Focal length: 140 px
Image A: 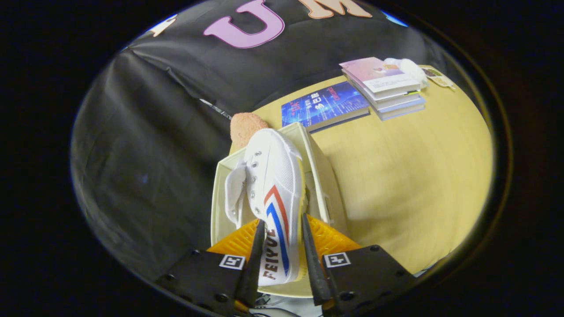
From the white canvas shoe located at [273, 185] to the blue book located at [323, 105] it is 35 cm.
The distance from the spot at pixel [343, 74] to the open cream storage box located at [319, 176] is 49 cm.
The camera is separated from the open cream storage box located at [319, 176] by 16 cm.
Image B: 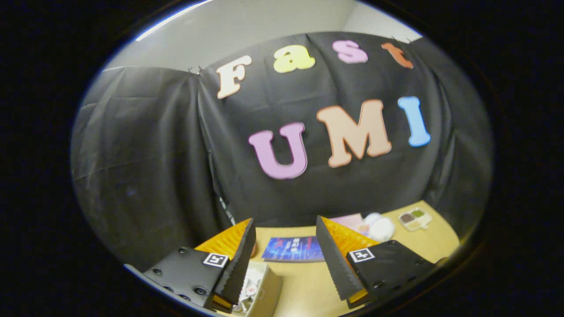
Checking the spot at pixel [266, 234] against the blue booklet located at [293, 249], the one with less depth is the blue booklet located at [293, 249].
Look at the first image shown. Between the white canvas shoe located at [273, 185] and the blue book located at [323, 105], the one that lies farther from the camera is the blue book.
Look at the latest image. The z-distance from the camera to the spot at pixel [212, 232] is 74 cm.
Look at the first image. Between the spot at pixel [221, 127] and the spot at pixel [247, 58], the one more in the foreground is the spot at pixel [247, 58].
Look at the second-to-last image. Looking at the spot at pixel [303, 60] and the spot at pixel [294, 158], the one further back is the spot at pixel [303, 60].
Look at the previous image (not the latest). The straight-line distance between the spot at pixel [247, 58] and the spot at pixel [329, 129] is 55 cm.
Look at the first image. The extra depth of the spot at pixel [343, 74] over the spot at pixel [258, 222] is 27 cm.
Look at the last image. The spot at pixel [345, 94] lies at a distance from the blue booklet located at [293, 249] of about 85 cm.
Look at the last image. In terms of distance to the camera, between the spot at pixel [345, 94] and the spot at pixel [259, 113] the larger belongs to the spot at pixel [259, 113].
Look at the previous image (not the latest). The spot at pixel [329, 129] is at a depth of 38 cm.
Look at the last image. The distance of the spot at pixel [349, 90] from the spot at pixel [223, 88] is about 76 cm.
